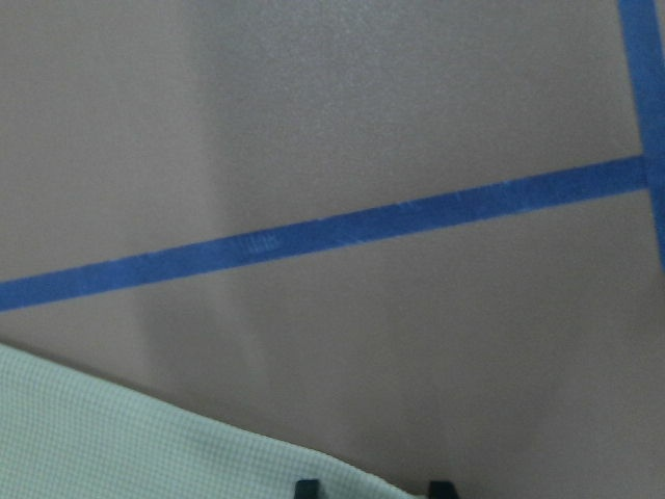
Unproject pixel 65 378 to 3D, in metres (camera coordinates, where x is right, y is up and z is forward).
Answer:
(-0.091, -0.044, 0.162)

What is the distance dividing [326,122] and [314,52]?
2.2cm

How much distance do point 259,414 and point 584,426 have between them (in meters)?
0.101

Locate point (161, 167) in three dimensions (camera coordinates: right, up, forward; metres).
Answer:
(-0.056, 0.026, 0.156)

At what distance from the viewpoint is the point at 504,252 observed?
146 mm

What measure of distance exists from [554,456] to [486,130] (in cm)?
10.2

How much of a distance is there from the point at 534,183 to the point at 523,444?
80 millimetres

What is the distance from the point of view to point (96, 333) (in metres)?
0.162

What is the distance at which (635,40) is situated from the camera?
13.9cm

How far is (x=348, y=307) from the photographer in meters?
0.152

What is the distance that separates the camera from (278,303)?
0.154 m

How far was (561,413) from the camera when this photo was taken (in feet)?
0.481

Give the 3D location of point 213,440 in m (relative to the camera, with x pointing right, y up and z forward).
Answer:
(-0.039, -0.063, 0.157)

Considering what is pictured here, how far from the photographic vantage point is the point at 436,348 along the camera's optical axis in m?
0.150

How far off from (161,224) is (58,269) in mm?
40

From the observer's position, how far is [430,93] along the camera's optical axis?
146 mm

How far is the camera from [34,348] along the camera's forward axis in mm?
165

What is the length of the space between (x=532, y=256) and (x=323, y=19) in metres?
0.097
